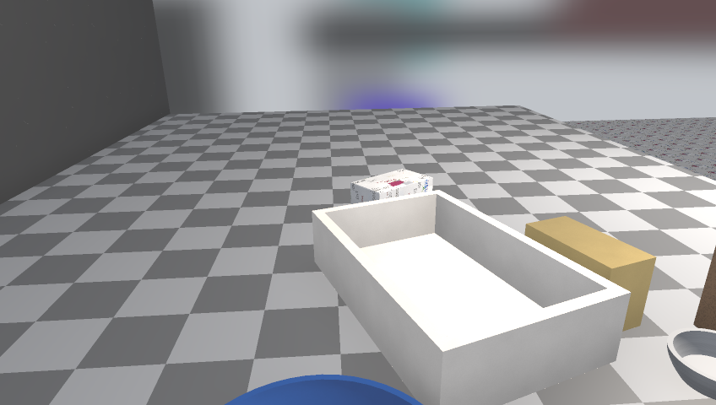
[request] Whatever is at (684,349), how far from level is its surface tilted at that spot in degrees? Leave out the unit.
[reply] 60
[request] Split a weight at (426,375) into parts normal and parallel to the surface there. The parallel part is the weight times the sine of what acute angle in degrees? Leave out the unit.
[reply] 90
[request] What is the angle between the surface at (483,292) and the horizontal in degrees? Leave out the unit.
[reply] 0
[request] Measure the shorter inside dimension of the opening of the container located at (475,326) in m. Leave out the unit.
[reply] 0.12
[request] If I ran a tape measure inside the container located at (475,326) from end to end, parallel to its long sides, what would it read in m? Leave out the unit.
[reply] 0.19
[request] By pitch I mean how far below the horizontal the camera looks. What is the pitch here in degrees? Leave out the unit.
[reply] 20
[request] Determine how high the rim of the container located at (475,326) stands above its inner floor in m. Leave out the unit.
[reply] 0.04
